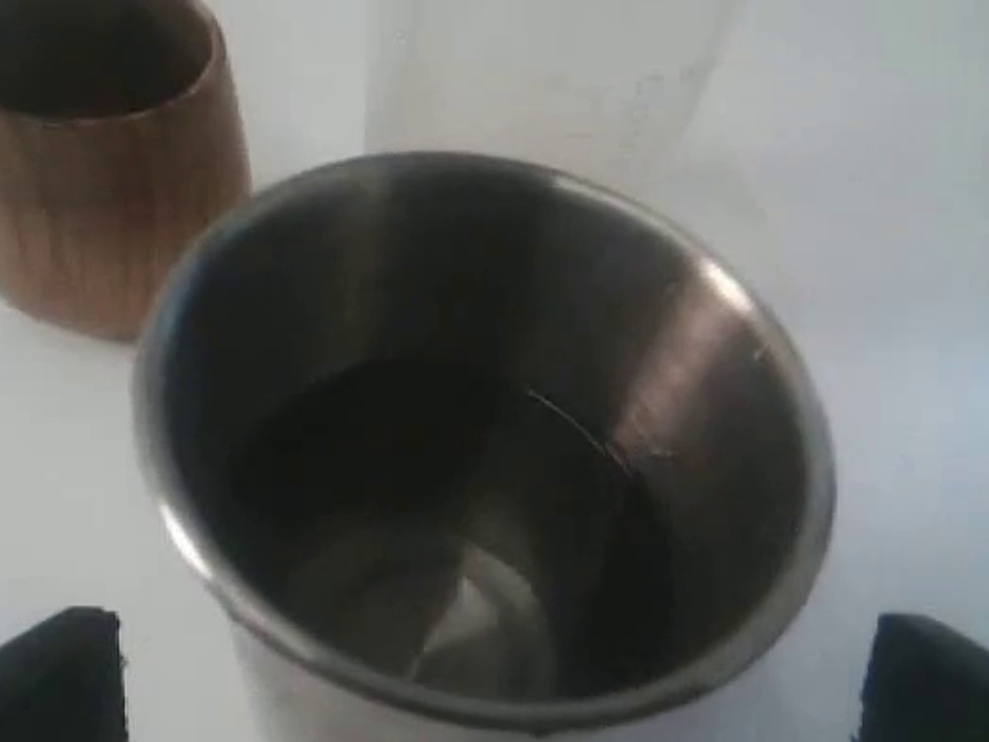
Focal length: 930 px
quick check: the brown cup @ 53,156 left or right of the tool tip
Left, judging by the image.

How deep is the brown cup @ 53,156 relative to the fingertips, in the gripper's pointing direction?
118mm along the approach axis.

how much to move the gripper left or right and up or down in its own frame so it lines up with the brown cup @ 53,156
Move the gripper 98mm left and 52mm up.

